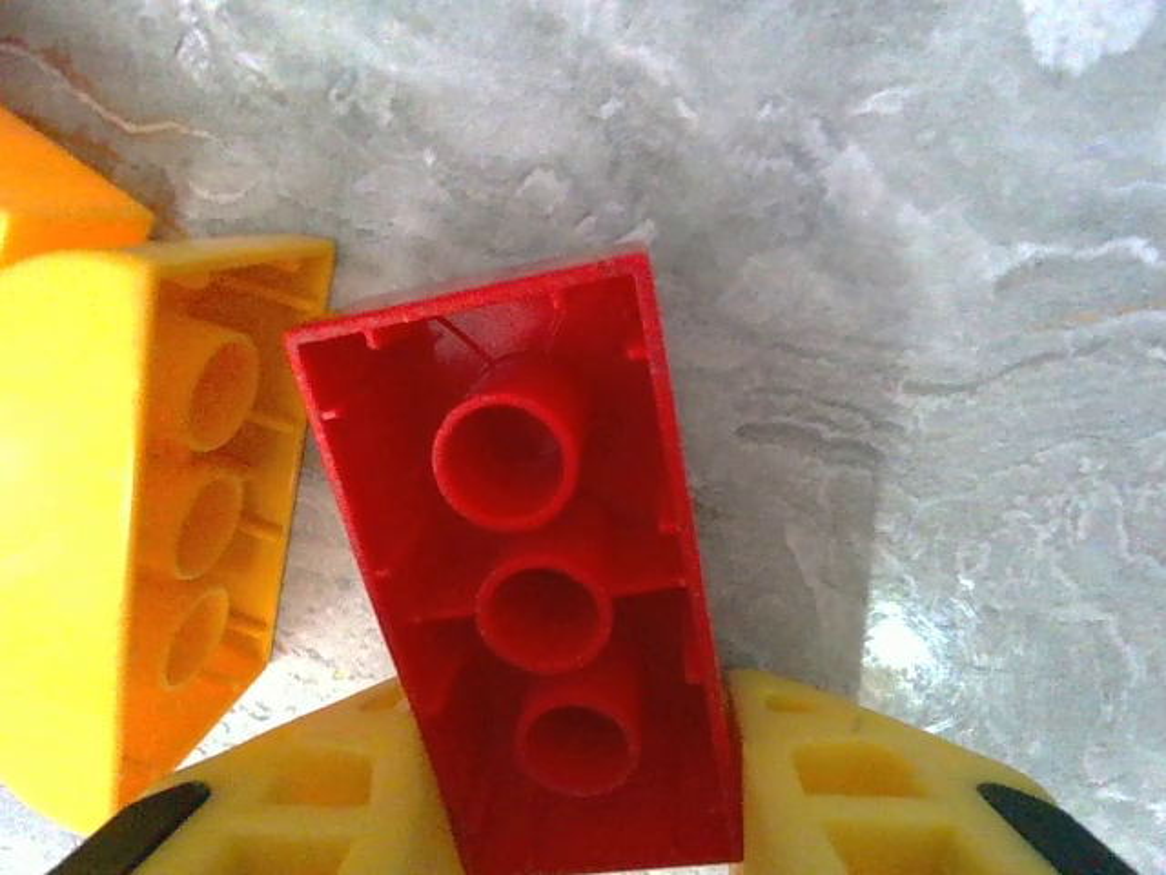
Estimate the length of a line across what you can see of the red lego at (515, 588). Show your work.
Physical span ≈ 3.2 cm
Endpoints: (379, 616), (697, 551)
Span in pixels = √((697 − 379)² + (616 − 551)²) = 325 px
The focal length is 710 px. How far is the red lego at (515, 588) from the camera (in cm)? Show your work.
Distance from the camera = focal length × physical span ÷ span in pixels = 710 × 3.2 ÷ 325 = 7.0 cm
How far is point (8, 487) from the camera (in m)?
0.064
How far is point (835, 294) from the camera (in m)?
0.078
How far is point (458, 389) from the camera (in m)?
0.082
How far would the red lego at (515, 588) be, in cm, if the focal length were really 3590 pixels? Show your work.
Distance from the camera = focal length × physical span ÷ span in pixels = 3590 × 3.2 ÷ 325 = 35.3 cm
